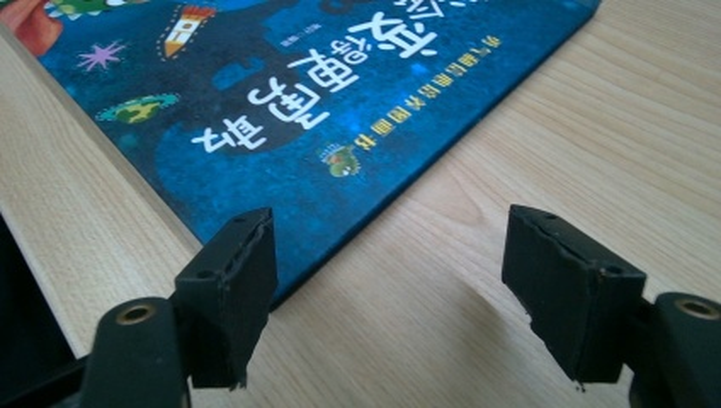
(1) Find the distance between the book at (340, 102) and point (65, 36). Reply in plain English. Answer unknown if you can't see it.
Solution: 0.153 metres or so.
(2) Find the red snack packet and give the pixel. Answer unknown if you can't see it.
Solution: unknown
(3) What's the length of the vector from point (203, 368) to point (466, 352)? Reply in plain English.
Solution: About 0.072 metres, straight-line.
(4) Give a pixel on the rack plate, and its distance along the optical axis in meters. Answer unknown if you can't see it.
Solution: unknown
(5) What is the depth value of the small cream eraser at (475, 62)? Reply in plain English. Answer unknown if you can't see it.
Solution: unknown
